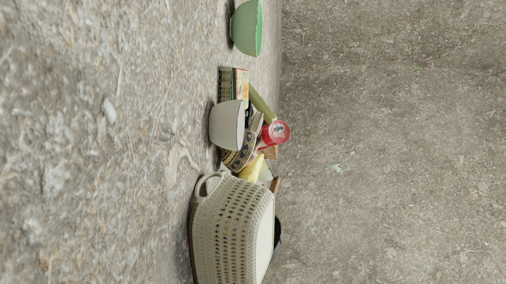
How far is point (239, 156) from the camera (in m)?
0.865
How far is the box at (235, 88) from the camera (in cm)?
94.2
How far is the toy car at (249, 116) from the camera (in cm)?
129.2
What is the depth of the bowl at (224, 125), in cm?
80.5
